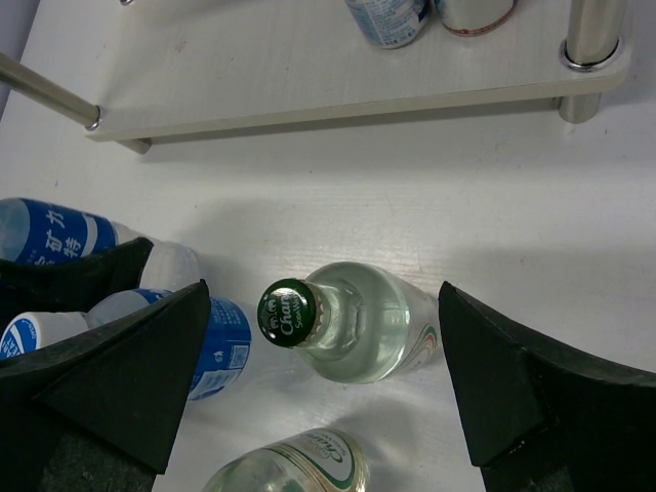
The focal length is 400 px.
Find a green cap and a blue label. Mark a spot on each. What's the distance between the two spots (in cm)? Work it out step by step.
Green cap: at (288, 310), depth ≈ 15.7 cm
Blue label: at (65, 235), depth ≈ 30.2 cm
Difference in the image plane ≈ 18.9 cm
Depth difference = 30.2 - 15.7 = 14.5 cm
Straight-line distance = √(difference in the image plane² + depth difference²) = √(18.9² + 14.5²) = 23.8 cm
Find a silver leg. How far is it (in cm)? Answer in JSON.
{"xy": [590, 43], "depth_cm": 21.1}
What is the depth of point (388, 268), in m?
0.321
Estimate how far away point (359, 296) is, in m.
0.189
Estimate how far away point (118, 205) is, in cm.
48.7
